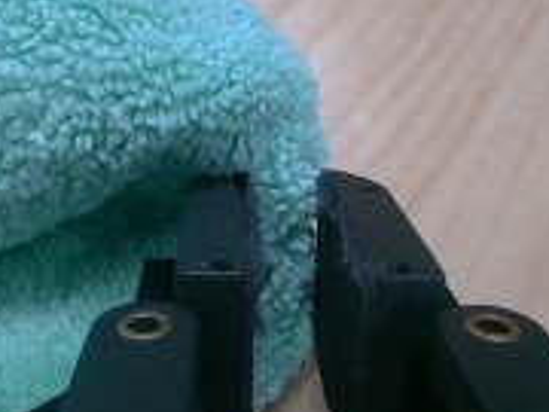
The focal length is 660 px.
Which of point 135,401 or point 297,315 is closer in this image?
point 135,401

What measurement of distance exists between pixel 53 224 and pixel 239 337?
0.112ft

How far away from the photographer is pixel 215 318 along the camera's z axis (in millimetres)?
74

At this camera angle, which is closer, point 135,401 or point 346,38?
point 135,401

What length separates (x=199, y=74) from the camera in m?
0.092

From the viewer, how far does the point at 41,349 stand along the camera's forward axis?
0.290 feet

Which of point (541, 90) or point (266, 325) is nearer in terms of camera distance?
point (266, 325)

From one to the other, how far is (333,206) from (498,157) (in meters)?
0.057

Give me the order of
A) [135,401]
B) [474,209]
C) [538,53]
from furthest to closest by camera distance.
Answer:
[538,53], [474,209], [135,401]

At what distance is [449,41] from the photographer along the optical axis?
0.490 ft

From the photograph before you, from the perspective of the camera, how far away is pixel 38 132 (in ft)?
0.276

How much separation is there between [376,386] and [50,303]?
0.047m

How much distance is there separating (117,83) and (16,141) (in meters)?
0.015

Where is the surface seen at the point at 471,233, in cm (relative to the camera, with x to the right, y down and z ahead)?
(3.7, 0.5, 12.6)

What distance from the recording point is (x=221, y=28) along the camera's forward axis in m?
0.099

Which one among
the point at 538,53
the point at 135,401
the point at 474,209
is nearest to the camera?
the point at 135,401

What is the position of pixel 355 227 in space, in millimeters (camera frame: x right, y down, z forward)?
(10, 3, 86)

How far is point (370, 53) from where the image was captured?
0.143 meters

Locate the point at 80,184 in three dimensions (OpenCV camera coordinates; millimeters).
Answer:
(-26, -3, 88)

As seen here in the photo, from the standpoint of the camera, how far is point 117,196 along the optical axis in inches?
3.88

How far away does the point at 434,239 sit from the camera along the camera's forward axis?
0.124 meters
